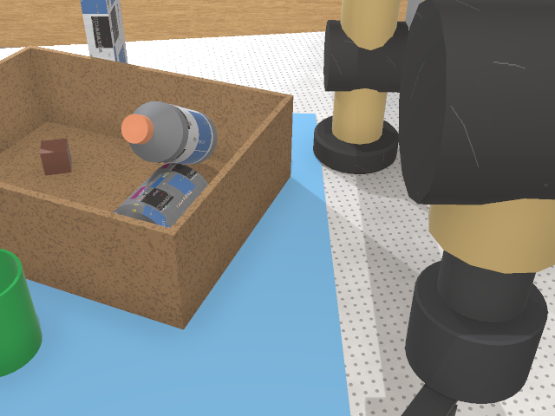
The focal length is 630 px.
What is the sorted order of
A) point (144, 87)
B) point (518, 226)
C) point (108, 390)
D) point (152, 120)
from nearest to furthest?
point (518, 226)
point (108, 390)
point (152, 120)
point (144, 87)

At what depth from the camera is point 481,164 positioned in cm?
25.0

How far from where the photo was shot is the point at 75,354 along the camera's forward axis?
0.595 m

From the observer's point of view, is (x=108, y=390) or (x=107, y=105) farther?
(x=107, y=105)

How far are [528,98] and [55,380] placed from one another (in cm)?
48.7

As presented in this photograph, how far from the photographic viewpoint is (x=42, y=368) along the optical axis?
0.580 metres

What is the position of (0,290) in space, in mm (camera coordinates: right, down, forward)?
(-269, 80, 609)

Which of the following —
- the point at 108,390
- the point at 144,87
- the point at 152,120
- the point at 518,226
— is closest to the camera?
the point at 518,226

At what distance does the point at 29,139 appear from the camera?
91.0cm

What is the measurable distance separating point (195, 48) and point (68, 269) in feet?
2.223

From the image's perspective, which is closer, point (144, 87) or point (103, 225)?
point (103, 225)

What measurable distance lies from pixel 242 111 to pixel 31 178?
29.2 cm

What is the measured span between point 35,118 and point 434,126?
79.9 cm

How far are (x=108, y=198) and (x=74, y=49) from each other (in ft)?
1.690

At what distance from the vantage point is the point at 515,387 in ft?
1.135

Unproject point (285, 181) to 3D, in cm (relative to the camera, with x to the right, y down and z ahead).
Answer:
(1.1, -3.5, 83.2)

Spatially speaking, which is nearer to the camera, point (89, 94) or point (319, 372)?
point (319, 372)

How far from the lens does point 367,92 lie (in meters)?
0.805

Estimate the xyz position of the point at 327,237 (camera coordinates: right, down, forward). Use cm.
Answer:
(5.9, 3.4, 74.4)

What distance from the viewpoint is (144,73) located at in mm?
834

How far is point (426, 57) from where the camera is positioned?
270 millimetres

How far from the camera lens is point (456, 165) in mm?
250

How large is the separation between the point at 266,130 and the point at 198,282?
0.642 ft
